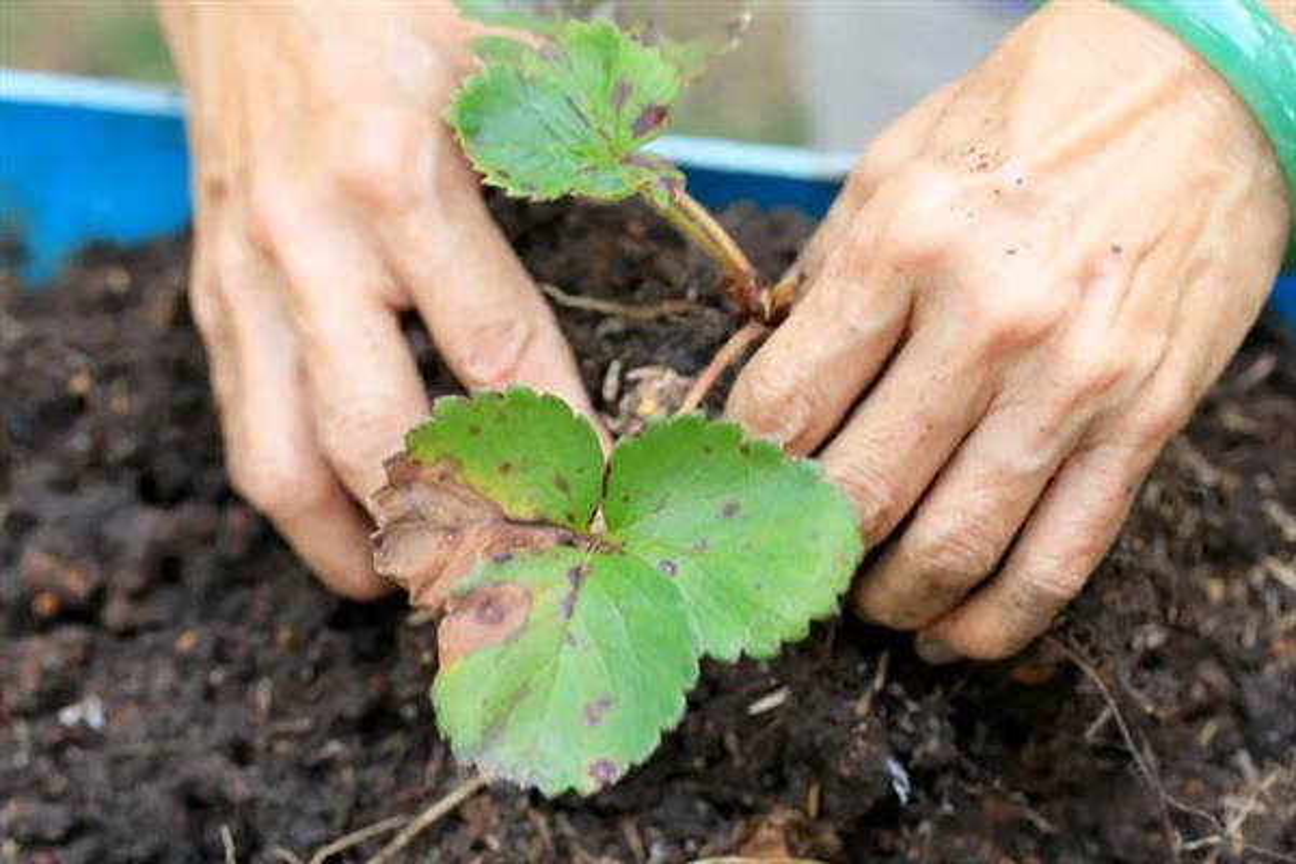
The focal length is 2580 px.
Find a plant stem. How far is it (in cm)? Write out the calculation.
Pixel: (713, 247)
Edges: (672, 195), (761, 316)
Span in the image = √((761 − 672)² + (316 − 195)²) = 150 px
Real span ≈ 2.9 cm
Distance = focal length × real span / span in the image = 2580 × 2.9 / 150 = 49.9 cm
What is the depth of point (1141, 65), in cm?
49.3
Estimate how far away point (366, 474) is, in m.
0.53
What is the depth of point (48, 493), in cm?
61.4
